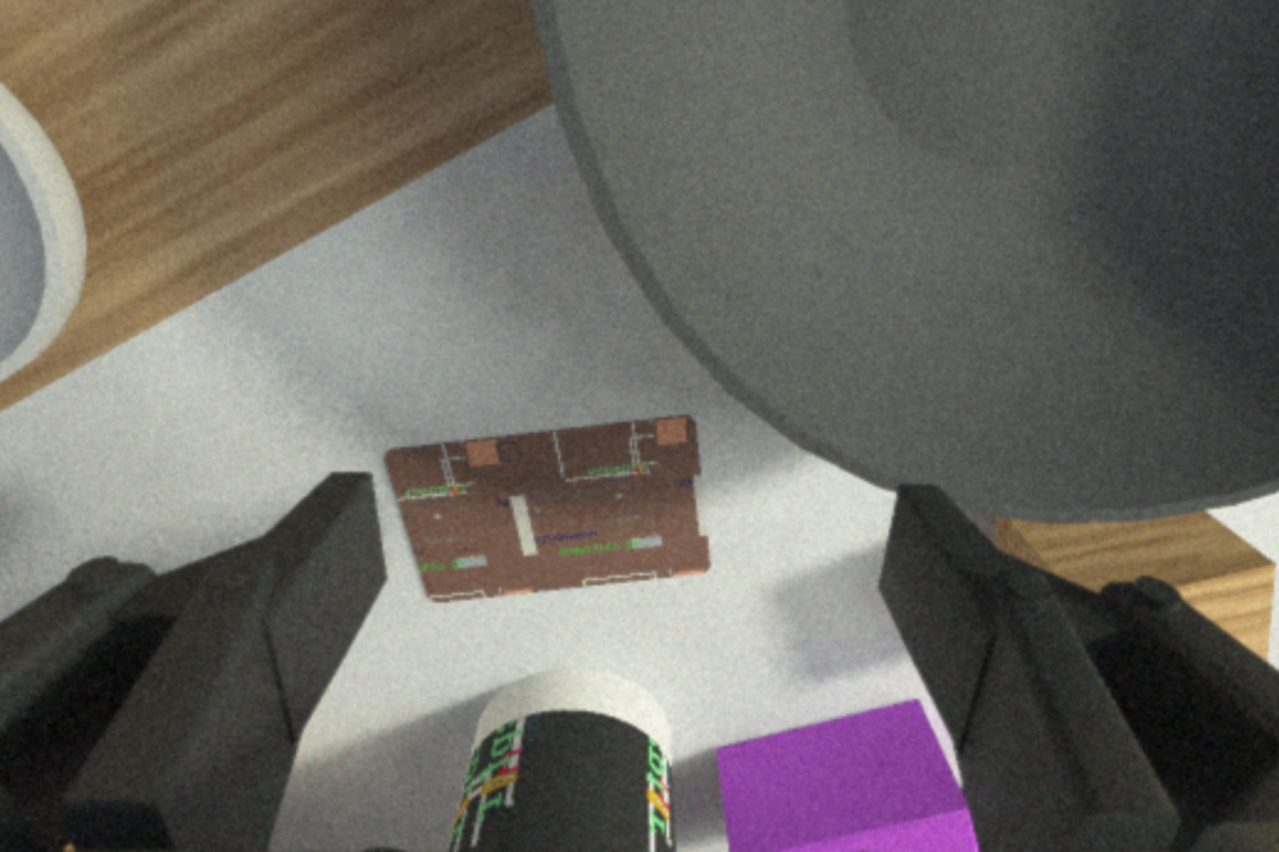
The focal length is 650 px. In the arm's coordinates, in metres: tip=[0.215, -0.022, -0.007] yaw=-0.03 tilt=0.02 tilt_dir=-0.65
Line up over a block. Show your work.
Block: at (845, 791)
Where the gripper would land: (635, 357)
Error right in the picture ≈ 0.067 m
Error up in the picture ≈ -0.133 m
Picture right, in the arm's axes = (cos(yaw), sin(yaw)) = (cos(-0.03), sin(-0.03)) = (1.000, -0.030)
Picture up, in the arm's axes = (-sin(yaw), cos(yaw)) = (0.030, 1.000)
Move = error right * picture right + error up * picture up = 0.067 * (1.000, -0.030) + (-0.133) * (0.030, 1.000) = (0.063, -0.135) m
Target = tip + move = (0.215, -0.022) + (0.063, -0.135) = (0.278, -0.157) m
Distance to move = sqrt(0.063^2 + (-0.135)^2) = 0.149 m
Lined up before the move (within 0.02 m)? 0.149 >= 0.02, so no
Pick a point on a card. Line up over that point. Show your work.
Card: at (554, 507)
Where the gripper would land: (635, 357)
Error right in the picture ≈ -0.023 m
Error up in the picture ≈ -0.047 m
Picture right, in the arm's axes = (cos(yaw), sin(yaw)) = (cos(-0.03), sin(-0.03)) = (1.000, -0.030)
Picture up, in the arm's axes = (-sin(yaw), cos(yaw)) = (0.030, 1.000)
Move = error right * picture right + error up * picture up = -0.023 * (1.000, -0.030) + (-0.047) * (0.030, 1.000) = (-0.024, -0.046) m
Target = tip + move = (0.215, -0.022) + (-0.024, -0.046) = (0.191, -0.068) m
Distance to move = sqrt((-0.024)^2 + (-0.046)^2) = 0.052 m
Lined up before the move (within 0.02 m)? 0.052 >= 0.02, so no
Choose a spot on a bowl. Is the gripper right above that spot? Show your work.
Bowl: at (1016, 102)
Where the gripper would land: (635, 357)
Error right in the picture ≈ 0.082 m
Error up in the picture ≈ 0.064 m
Picture right, in the arm's axes = (cos(yaw), sin(yaw)) = (cos(-0.03), sin(-0.03)) = (1.000, -0.030)
Picture up, in the arm's axes = (-sin(yaw), cos(yaw)) = (0.030, 1.000)
Move = error right * picture right + error up * picture up = 0.082 * (1.000, -0.030) + 0.064 * (0.030, 1.000) = (0.084, 0.062) m
Target = tip + move = (0.215, -0.022) + (0.084, 0.062) = (0.299, 0.040) m
Distance to move = sqrt(0.084^2 + 0.062^2) = 0.104 m
Lined up (within 0.02 m)? 0.104 >= 0.02, so no
